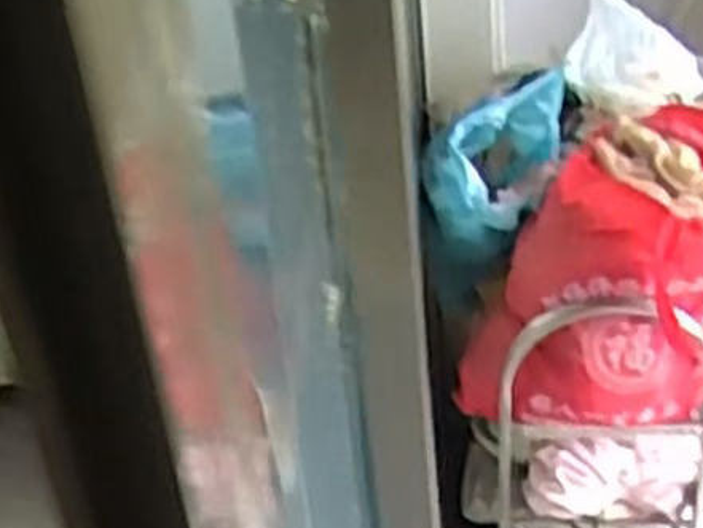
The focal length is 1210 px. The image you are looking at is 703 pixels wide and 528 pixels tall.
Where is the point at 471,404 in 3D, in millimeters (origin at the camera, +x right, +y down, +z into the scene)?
(140, 164, 1421)

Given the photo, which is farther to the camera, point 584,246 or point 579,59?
point 579,59

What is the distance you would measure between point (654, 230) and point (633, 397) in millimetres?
187

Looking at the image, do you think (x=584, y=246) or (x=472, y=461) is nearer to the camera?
(x=584, y=246)

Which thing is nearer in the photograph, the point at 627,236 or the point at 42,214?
the point at 42,214

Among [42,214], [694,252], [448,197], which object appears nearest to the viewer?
[42,214]

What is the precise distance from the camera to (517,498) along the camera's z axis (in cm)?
142.9

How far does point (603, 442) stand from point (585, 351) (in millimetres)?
152

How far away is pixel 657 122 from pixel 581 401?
12.54 inches

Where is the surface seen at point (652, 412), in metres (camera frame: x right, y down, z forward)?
(0.325, 0.160, 1.313)

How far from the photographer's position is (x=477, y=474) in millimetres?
1465

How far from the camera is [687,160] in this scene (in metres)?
1.276

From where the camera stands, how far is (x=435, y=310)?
1.579 metres

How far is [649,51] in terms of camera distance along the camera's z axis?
150.0 cm

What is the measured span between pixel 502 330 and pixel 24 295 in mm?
1139

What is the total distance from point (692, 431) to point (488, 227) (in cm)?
32.6

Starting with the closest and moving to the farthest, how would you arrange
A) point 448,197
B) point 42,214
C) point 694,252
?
point 42,214
point 694,252
point 448,197

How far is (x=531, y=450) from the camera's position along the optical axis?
1.399m

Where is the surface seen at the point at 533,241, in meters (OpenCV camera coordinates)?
(0.200, -0.024, 1.338)

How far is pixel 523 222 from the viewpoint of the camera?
137.9 cm

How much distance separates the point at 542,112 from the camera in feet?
4.740

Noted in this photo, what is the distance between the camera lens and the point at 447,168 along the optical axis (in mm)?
1381

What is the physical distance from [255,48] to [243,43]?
0.42 inches
